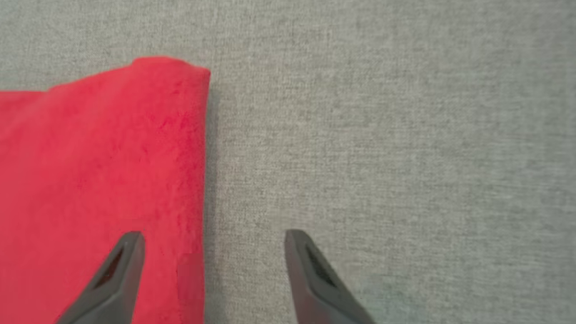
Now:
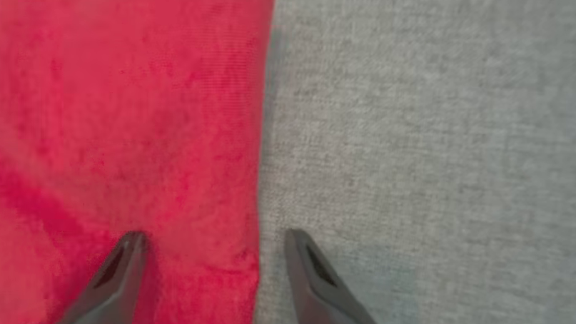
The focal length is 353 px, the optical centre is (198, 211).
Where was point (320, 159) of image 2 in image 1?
[242, 180]
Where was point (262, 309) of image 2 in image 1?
[217, 278]
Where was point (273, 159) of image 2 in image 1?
[214, 183]
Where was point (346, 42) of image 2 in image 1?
[251, 108]
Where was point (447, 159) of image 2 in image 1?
[315, 172]
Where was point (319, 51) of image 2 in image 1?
[235, 115]
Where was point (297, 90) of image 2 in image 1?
[225, 140]
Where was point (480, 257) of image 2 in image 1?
[340, 230]
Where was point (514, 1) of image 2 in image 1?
[347, 73]
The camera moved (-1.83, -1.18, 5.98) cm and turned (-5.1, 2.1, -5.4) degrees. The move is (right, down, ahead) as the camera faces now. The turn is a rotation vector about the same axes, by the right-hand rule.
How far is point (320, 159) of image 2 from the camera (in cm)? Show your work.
Match in image 1: (242, 180)
Lens distortion: small
Corrected for the turn = (242, 180) rotated by (5.1, -2.1, 5.4) degrees = (234, 152)
Disparity in x = 234 − 320 = -86 px
Pixels from centre = 234 − 198 = 36 px
Depth = (focal length × move right − pixels from centre × move ahead) ÷ disparity = (353 × (-1.83) − 36 × 5.98) ÷ (-86) = (-645.99 − 215.28) ÷ (-86) = -861.27 ÷ (-86) = 10.0 cm
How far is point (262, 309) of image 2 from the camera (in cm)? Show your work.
Match in image 1: (217, 278)
Lens distortion: small
Corrected for the turn = (217, 278) rotated by (5.1, -2.1, 5.4) degrees = (199, 247)
Disparity in x = 199 − 262 = -63 px
Pixels from centre = 199 − 198 = 1 px
Depth = (focal length × move right − pixels from centre × move ahead) ÷ disparity = (353 × (-1.83) − 1 × 5.98) ÷ (-63) = (-645.99 − 5.98) ÷ (-63) = -651.97 ÷ (-63) = 10.3 cm
